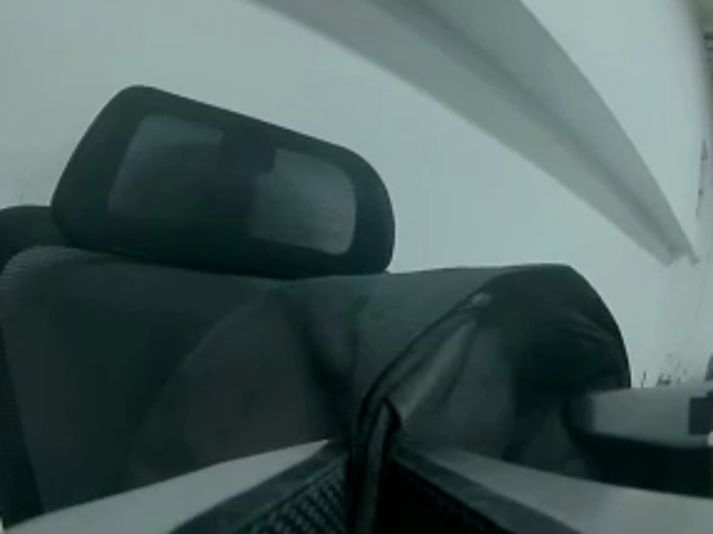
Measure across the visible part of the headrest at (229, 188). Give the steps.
True span ≈ 17.8 cm
Endpoints: (211, 271), (246, 118)
Span in pixels = √((246 - 211)² + (271 - 118)²) = 157 px
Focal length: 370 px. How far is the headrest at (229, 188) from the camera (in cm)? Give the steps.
Distance = focal length · true span / span in pixels = 370 · 17.8 / 157 = 41.9 cm
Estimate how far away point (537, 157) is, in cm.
85.2
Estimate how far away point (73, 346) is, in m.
0.32
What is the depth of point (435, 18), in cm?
59.1
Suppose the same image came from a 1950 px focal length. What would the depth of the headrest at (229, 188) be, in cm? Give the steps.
Distance = focal length · true span / span in pixels = 1950 · 17.8 / 157 = 221.1 cm
